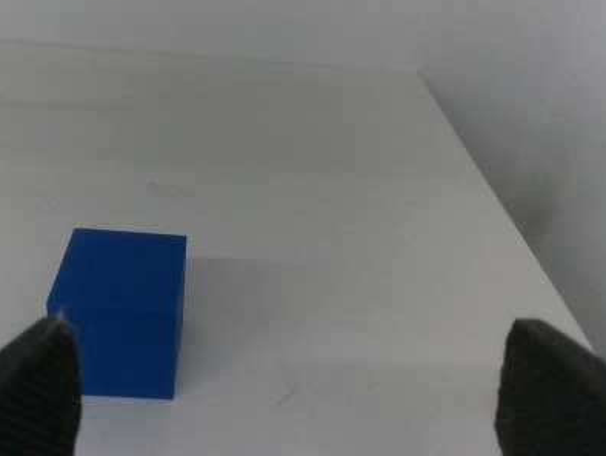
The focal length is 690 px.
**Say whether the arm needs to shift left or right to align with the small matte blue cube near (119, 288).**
left

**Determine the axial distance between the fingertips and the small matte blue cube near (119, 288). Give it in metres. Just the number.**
0.144

